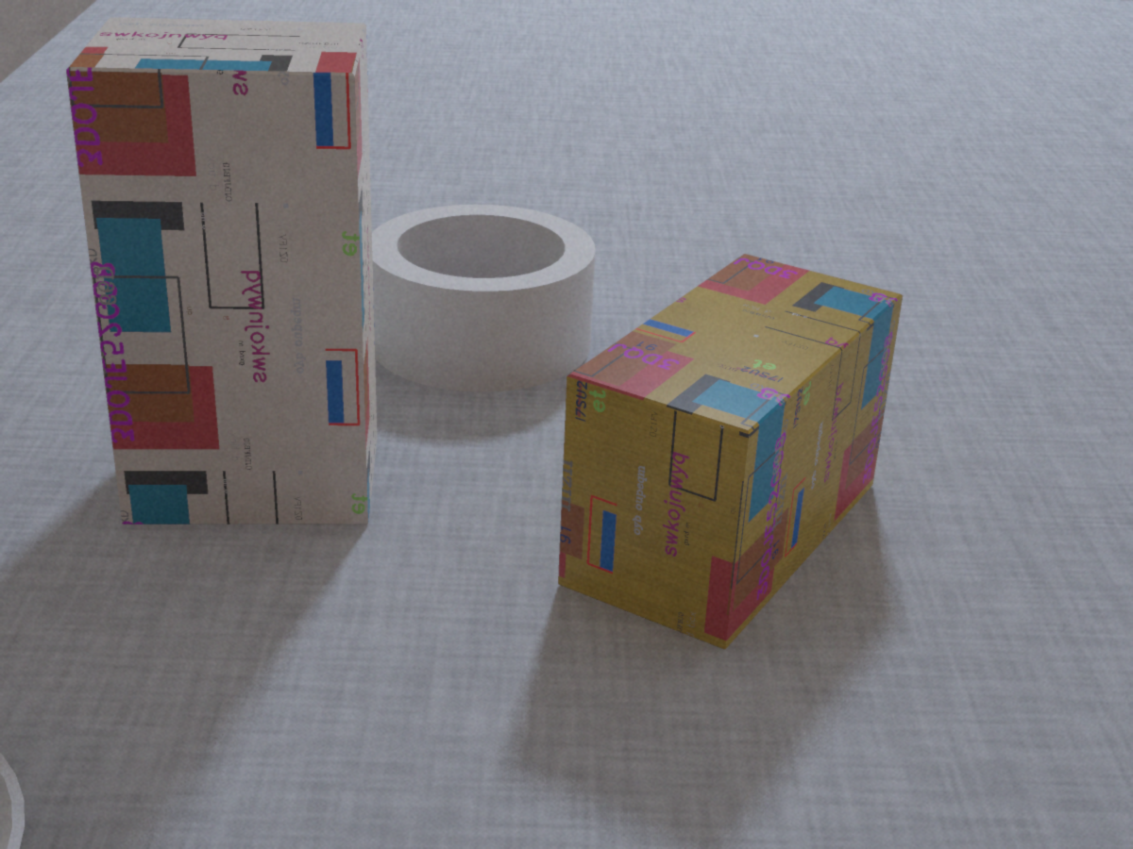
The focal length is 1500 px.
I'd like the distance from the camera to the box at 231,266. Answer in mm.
507 mm

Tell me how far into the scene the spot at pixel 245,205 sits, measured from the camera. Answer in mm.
497 mm

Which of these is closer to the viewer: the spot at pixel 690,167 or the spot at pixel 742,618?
The spot at pixel 742,618

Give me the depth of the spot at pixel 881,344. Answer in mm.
553 mm

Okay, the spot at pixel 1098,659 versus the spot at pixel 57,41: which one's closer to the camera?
The spot at pixel 1098,659

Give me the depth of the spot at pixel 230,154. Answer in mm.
488 mm

